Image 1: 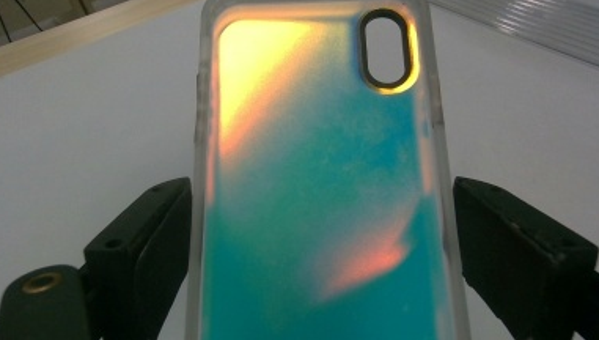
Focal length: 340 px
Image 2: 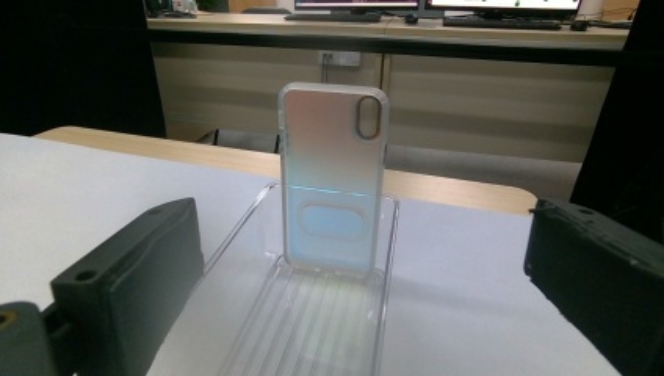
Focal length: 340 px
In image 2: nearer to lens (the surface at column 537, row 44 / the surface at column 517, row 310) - the surface at column 517, row 310
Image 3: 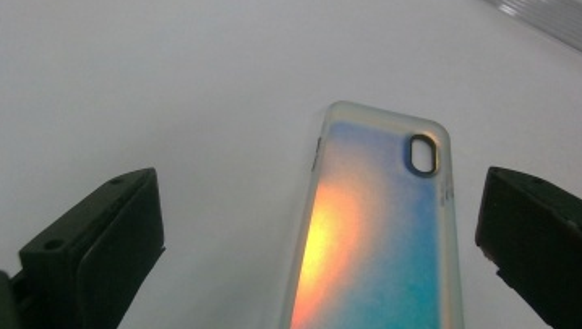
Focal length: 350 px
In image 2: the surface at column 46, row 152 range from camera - 18.5 in
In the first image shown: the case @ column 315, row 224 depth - 3.3 in
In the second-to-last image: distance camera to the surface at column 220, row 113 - 63.0 in
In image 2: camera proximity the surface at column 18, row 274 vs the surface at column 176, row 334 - the surface at column 176, row 334
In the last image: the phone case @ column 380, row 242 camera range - 6.9 in
